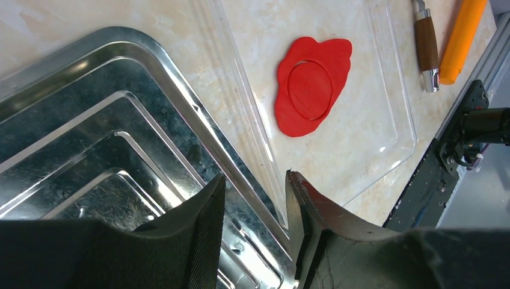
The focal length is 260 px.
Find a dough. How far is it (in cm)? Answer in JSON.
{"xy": [327, 51], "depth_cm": 30.9}
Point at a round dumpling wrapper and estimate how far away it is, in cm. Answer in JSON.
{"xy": [309, 90], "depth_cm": 29.7}
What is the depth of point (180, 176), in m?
0.234
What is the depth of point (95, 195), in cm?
20.2
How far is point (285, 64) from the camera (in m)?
0.281
